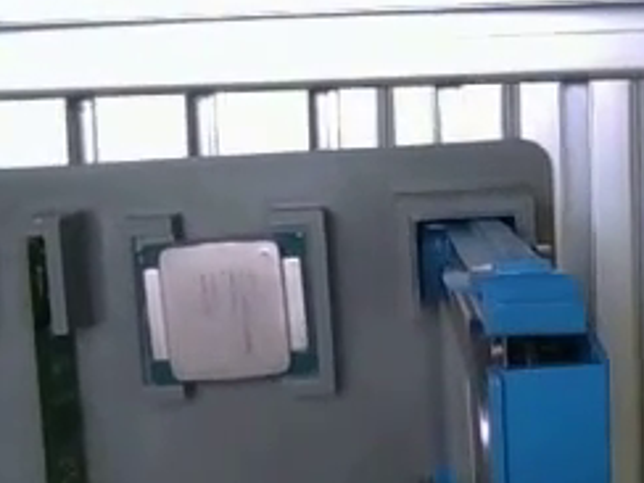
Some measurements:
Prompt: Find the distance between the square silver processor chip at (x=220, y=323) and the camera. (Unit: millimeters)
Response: 322 millimeters

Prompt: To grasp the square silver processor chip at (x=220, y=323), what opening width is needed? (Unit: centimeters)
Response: 4.3 centimeters

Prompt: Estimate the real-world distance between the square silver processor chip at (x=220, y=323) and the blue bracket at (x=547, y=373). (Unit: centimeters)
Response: 16.4 centimeters

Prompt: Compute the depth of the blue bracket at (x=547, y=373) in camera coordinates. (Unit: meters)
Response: 0.179 meters

